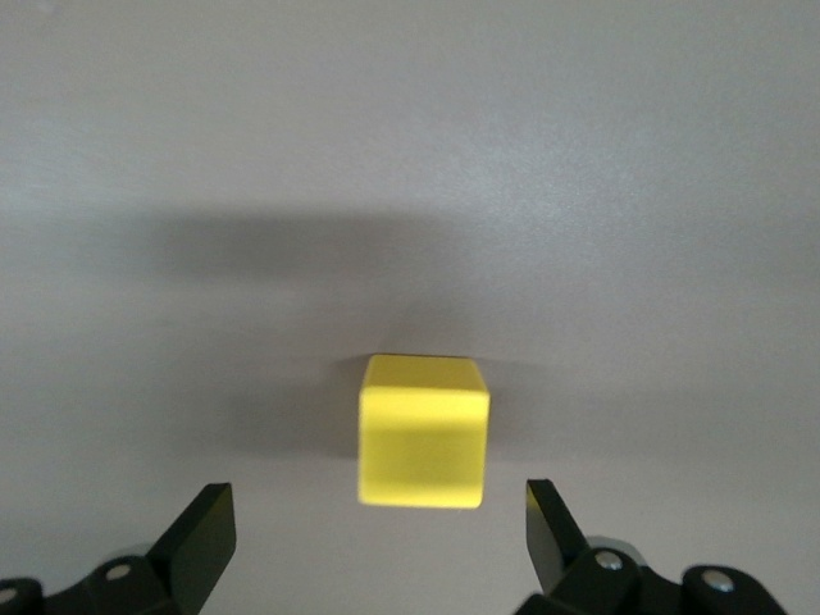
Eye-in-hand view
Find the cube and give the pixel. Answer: 424,431
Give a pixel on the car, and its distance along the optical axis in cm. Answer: I'd need a view that shows the car, and this one doesn't.
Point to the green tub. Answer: I can't find the green tub in this picture.
